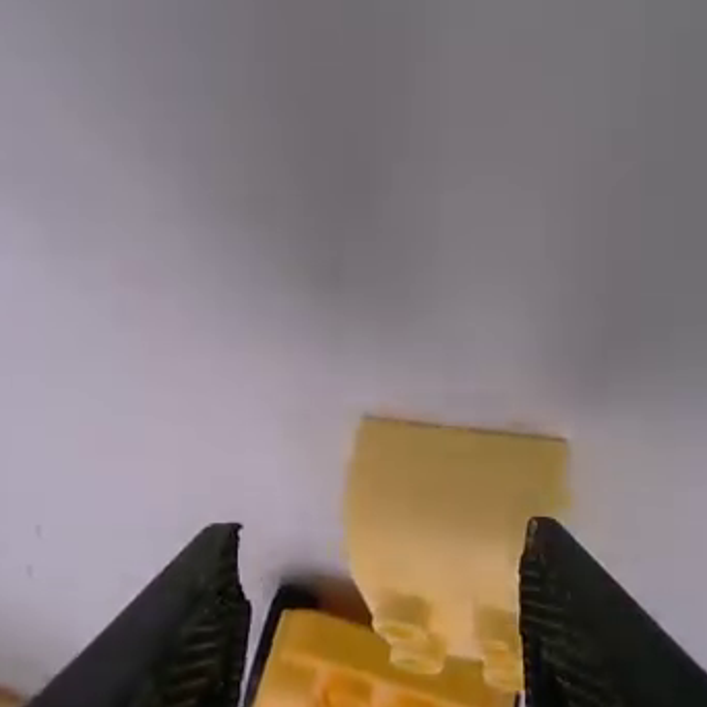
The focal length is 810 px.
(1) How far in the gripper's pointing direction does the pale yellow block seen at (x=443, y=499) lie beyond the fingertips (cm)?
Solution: 1.9 cm
